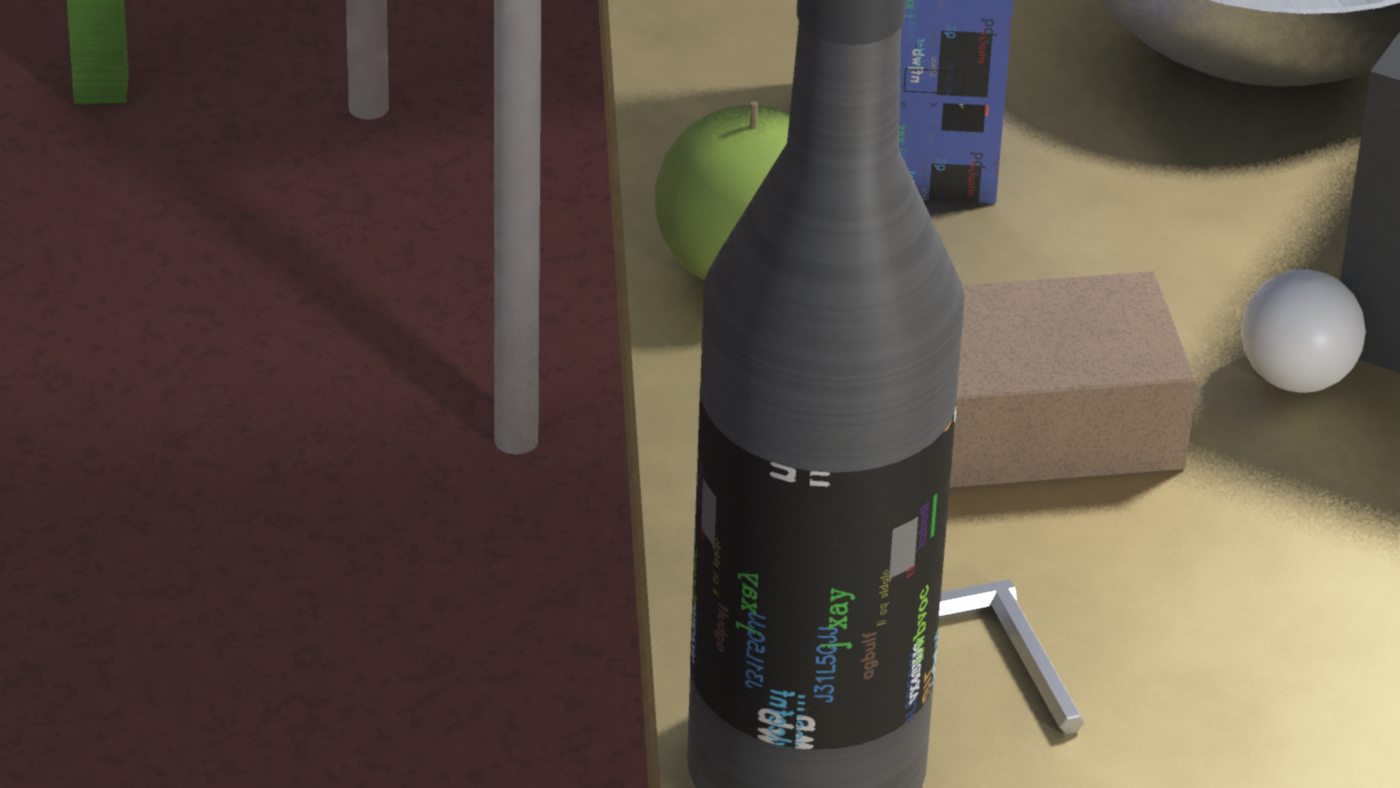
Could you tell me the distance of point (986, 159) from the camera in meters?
1.660

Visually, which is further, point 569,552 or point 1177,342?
point 569,552

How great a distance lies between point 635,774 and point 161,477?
40.0cm

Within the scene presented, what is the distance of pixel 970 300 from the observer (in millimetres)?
1562

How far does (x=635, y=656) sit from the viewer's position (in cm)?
275.7

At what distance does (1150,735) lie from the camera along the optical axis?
4.771ft

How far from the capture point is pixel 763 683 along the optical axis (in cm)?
137.5

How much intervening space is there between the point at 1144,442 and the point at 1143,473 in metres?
0.014

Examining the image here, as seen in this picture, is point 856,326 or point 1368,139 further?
point 1368,139

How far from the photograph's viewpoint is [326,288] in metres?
3.031

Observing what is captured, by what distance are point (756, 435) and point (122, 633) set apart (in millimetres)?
1494

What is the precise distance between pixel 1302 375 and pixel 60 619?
4.417 ft

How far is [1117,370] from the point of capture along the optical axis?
1.535 meters

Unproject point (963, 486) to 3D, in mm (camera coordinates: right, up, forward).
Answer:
(89, -31, 1546)

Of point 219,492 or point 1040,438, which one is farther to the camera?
point 219,492

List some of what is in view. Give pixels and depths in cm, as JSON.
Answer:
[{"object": "box", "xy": [1070, 381], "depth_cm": 152.9}]

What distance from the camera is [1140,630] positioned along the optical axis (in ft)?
4.899

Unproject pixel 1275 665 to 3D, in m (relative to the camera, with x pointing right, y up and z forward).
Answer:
(0.187, -0.088, 1.482)
